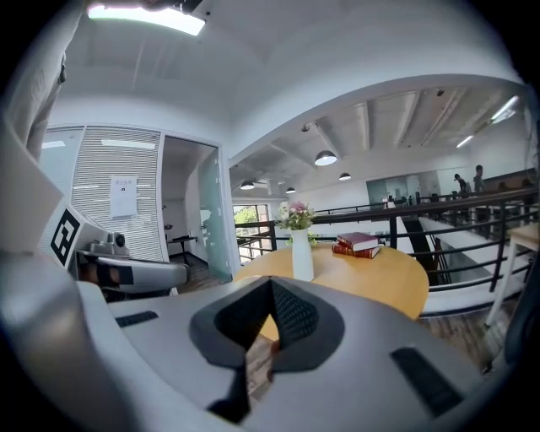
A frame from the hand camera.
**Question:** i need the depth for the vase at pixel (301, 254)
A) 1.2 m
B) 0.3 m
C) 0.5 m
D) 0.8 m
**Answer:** C

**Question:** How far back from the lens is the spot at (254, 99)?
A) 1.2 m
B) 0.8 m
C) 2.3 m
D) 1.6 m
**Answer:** D

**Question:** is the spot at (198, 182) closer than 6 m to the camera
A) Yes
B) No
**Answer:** A

